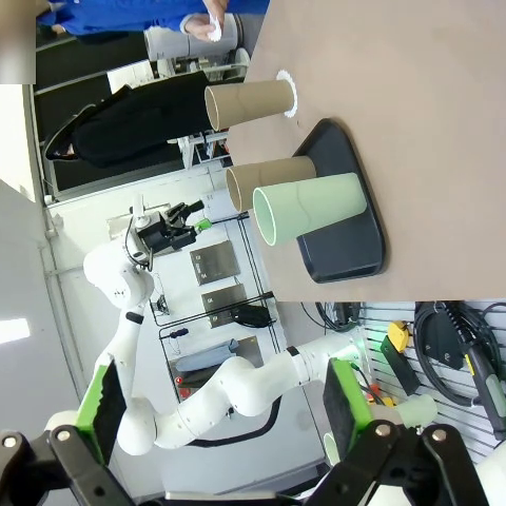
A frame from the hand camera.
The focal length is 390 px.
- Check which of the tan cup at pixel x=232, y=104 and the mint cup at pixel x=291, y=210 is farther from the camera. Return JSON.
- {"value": "tan cup"}
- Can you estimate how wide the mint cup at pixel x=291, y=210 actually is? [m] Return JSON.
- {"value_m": 0.070}
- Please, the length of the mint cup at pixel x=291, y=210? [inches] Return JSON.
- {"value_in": 6.7}
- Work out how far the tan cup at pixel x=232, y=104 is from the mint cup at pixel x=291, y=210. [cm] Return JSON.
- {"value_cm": 26.2}
